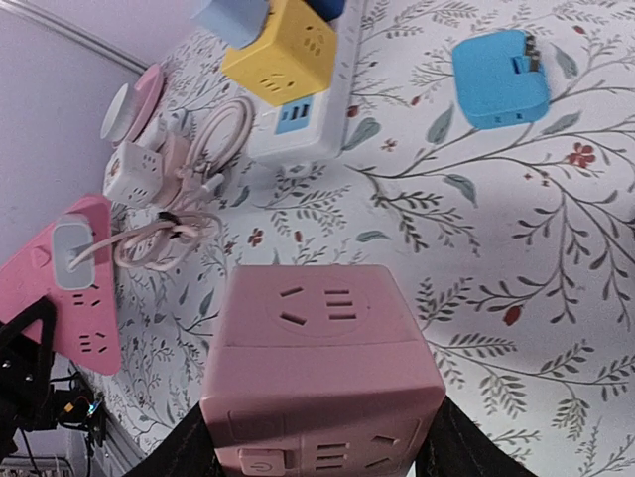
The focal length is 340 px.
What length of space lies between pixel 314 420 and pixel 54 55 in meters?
0.93

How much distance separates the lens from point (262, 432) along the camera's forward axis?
70mm

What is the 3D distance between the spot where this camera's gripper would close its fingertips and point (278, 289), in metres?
0.04

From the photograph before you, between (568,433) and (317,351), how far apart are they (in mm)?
141

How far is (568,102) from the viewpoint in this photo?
149mm

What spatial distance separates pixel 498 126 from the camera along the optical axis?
0.17 metres

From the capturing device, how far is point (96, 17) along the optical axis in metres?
0.55

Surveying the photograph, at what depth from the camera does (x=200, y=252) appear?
329 mm

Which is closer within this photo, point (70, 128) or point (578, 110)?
point (578, 110)

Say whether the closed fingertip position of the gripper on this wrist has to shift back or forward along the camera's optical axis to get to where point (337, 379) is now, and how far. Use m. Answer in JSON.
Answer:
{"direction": "back", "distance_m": 0.022}

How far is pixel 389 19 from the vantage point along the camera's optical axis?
0.25 meters

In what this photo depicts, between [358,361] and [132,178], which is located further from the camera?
[132,178]

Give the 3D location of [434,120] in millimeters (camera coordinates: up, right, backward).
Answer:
(75, 75, -203)

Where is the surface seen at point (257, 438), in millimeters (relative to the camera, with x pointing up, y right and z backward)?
(-48, -15, -70)

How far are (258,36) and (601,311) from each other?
0.831 feet

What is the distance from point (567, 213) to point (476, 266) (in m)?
0.06

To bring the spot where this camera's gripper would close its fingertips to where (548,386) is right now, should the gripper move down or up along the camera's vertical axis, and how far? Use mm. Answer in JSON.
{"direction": "down", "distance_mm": 20}

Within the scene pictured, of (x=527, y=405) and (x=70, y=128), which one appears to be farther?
(x=70, y=128)

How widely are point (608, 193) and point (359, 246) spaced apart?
153mm

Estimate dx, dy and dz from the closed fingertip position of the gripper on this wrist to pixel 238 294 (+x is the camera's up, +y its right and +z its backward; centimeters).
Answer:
(3.5, -2.6, -0.5)

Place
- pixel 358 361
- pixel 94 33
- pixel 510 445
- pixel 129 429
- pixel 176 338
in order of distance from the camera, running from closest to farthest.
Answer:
pixel 358 361
pixel 510 445
pixel 176 338
pixel 129 429
pixel 94 33

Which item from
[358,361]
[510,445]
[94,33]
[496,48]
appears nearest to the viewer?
[358,361]

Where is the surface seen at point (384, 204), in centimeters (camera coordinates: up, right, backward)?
(2.0, 4.1, -21.2)

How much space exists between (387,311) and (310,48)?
0.631ft

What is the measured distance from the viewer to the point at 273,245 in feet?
0.87

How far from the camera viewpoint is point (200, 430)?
0.234ft

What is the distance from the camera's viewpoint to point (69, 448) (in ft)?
1.77
